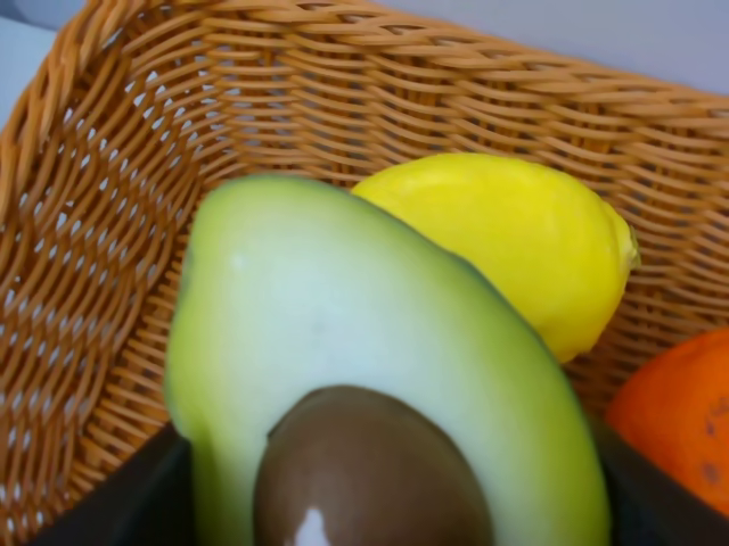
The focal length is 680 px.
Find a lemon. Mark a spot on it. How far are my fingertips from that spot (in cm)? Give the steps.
Where the fingertips would meet: pixel (390, 453), depth: about 12.0 cm
Lemon: pixel (513, 245), depth: about 15.9 cm
Forward = object depth - fingertip depth = 15.9 - 12.0 = 3.9 cm
Right of the fingertips: about 3.0 cm
Down from the fingertips: about -3.8 cm
Straight-line distance = sqrt(forward^2 + right^2 + down^2) = sqrt(3.9^2 + 3.0^2 + (-3.8)^2) = 6.2 cm
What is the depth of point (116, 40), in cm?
19.0
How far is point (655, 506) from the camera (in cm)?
8.9
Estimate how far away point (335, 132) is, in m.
0.21
